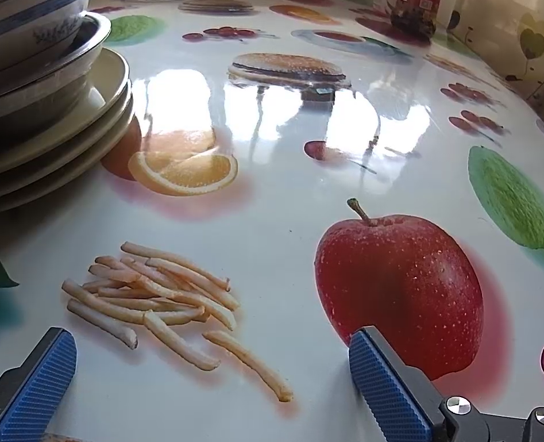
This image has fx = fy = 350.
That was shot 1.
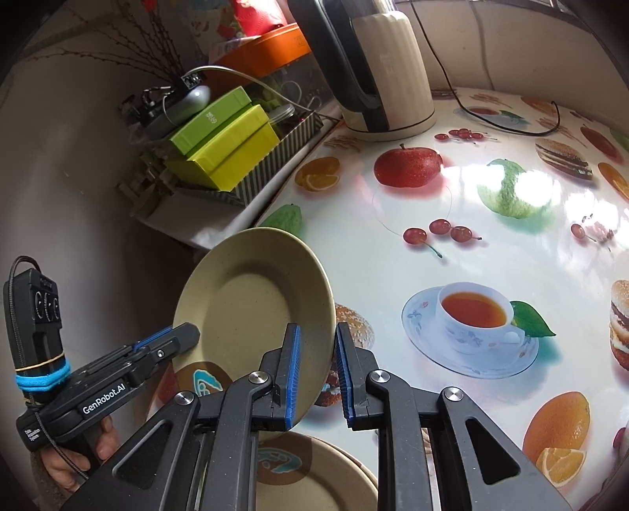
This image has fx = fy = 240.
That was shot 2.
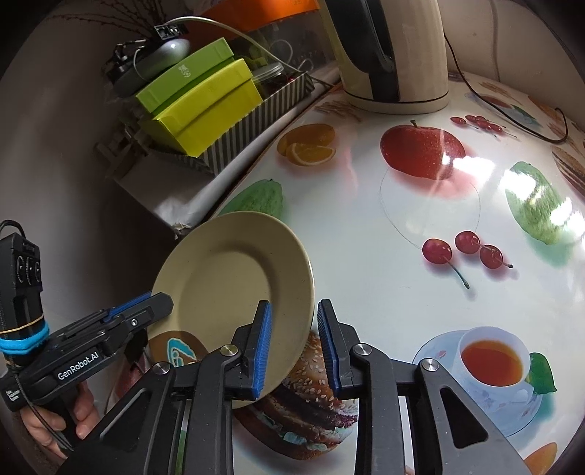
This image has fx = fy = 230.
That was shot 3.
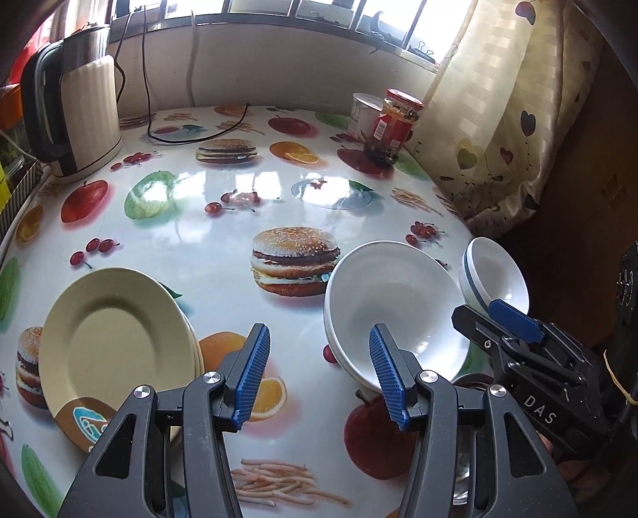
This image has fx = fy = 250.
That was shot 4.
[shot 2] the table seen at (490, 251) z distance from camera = 15.7 cm
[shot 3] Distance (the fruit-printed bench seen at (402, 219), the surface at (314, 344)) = 10.1 cm
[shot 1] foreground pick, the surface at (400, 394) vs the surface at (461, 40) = The surface at (400, 394)
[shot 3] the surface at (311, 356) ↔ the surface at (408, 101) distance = 25.4 cm
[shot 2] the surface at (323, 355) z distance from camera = 11.2 cm
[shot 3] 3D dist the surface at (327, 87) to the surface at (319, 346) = 39.4 cm
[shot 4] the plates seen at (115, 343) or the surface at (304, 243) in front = The plates seen at (115, 343)
